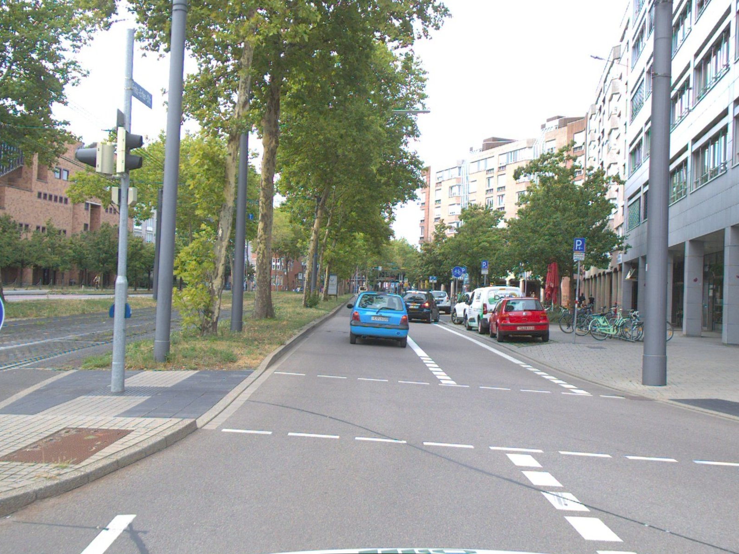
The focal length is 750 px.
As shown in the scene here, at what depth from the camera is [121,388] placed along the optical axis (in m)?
10.0

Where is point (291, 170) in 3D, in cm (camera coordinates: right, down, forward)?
(-480, -629, 4605)

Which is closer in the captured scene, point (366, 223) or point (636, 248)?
point (636, 248)

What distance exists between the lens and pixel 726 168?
25.6 m

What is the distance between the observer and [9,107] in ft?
95.6

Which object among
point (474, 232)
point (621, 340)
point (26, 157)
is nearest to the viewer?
point (621, 340)

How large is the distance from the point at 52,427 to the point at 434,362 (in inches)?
410

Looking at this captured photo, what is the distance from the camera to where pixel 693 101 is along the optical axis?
29.8 m

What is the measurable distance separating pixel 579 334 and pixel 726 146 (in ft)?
26.5

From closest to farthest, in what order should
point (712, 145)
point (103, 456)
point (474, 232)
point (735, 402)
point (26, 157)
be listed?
1. point (103, 456)
2. point (735, 402)
3. point (712, 145)
4. point (26, 157)
5. point (474, 232)

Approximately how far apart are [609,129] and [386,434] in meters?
57.7

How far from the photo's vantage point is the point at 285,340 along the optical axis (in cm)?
1827

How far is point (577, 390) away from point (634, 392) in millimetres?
1133

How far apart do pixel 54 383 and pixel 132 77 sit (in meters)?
4.48

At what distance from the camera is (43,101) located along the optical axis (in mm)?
35054

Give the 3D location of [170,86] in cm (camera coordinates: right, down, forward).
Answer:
(-349, -318, 1309)

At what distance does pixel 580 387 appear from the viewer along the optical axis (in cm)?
1396

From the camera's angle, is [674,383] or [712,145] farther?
[712,145]

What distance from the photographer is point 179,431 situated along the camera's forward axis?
722cm

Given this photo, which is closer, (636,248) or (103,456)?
(103,456)

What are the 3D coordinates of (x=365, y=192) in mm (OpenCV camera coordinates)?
(-259, -5196, 47841)

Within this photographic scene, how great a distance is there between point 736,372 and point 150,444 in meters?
13.5

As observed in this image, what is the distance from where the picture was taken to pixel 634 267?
48.6 metres
